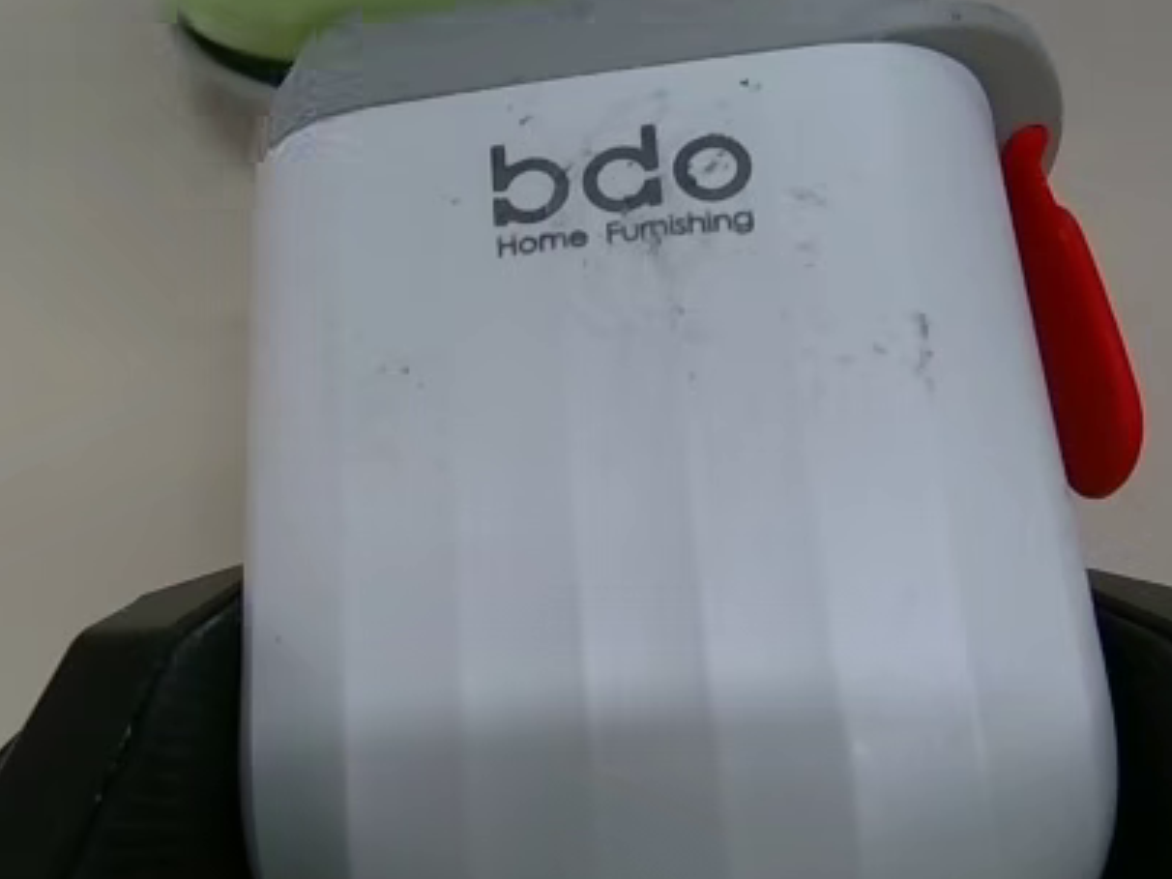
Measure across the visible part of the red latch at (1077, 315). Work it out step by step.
True size ~ 3.3 cm
Opposite edges: (1037, 128), (1115, 491)
Size in pixels = sqrt((1115 - 1037)**2 + (491 - 128)**2) = 371 px
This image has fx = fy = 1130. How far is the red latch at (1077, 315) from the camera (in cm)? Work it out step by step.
Distance = focal length * true size / size in pixels = 1130 * 3.3 / 371 = 10.1 cm
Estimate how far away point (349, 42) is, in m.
0.096
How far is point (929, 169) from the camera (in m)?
0.085
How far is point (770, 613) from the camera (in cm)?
7.3
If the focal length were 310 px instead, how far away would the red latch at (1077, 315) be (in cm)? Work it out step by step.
Distance = focal length * true size / size in pixels = 310 * 3.3 / 371 = 2.8 cm
